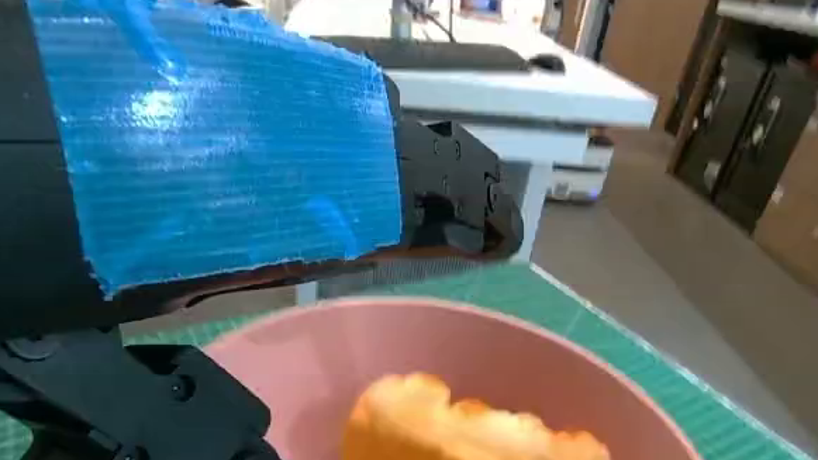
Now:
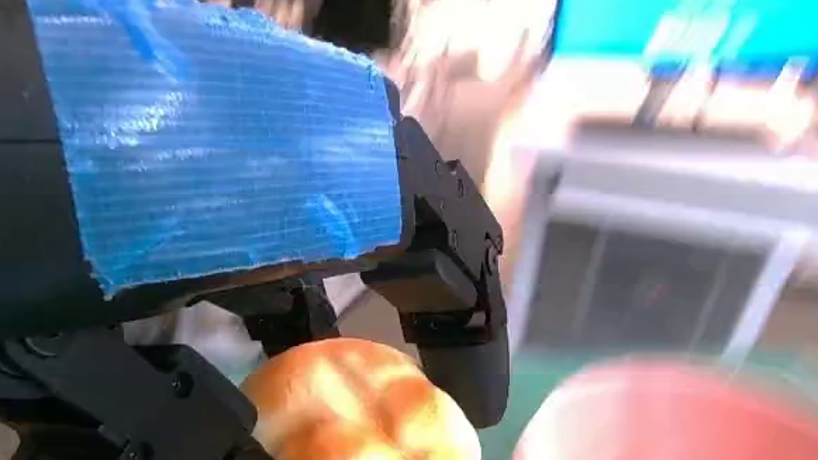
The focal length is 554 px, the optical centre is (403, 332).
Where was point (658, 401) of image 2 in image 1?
[375, 320]
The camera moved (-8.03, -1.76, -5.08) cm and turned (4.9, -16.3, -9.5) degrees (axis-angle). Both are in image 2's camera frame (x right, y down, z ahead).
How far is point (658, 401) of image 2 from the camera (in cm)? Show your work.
Same point in image 1: (375, 320)
Lens distortion: small
Without the rotation = (375, 320) rotated by (-4.9, 16.3, 9.5) degrees = (533, 377)
Shift in x = 533 - 658 = -125 px
Pixels from centre = 533 - 403 = 130 px
Depth = (focal length × move right - pixels from centre × move ahead) / shift = (554 × (-8.03) - 130 × (-5.08)) / (-125) = (-4448.62 - (-660.4)) / (-125) = -3788.22 / (-125) = 30.3 cm
